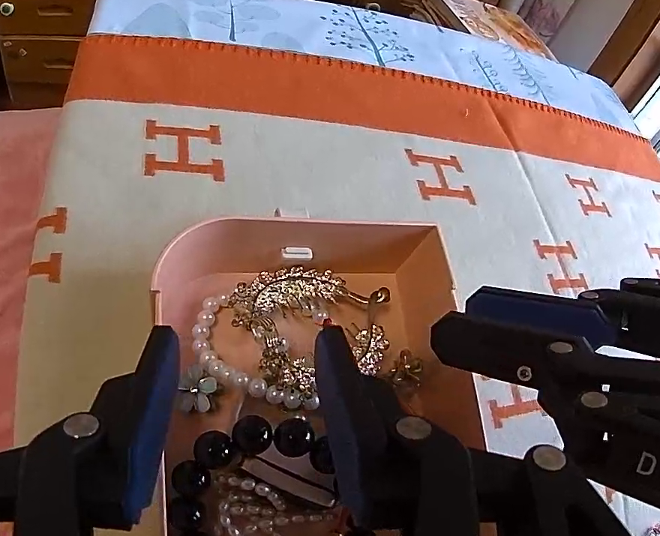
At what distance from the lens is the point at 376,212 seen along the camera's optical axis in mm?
278

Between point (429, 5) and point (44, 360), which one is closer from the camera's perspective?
point (44, 360)

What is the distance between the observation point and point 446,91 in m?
0.372

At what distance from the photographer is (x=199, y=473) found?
15.8 cm

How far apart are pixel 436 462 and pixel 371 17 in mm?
435

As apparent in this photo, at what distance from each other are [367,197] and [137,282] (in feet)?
0.479

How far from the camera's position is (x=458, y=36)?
44.9 cm

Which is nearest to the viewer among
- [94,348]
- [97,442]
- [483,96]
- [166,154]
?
[97,442]

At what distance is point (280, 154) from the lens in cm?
27.5

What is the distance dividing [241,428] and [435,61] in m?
0.372

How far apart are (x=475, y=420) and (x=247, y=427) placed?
0.308 ft

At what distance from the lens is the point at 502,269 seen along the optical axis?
0.953ft

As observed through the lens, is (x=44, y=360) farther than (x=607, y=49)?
No

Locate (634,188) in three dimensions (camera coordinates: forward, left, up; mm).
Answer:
(420, -338, 74)

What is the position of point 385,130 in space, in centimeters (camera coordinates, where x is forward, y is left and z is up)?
(31.9, -4.2, 9.6)

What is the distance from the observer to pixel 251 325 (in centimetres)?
19.7

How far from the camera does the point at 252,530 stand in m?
0.165

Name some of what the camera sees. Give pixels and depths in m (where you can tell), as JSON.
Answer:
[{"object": "gold leaf-shaped brooch", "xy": [292, 294], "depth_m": 0.219}, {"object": "black bead bracelet", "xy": [191, 494]}, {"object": "orange-and-cream blanket", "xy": [319, 159], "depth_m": 0.283}, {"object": "pink jewelry box", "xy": [214, 241], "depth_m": 0.189}]
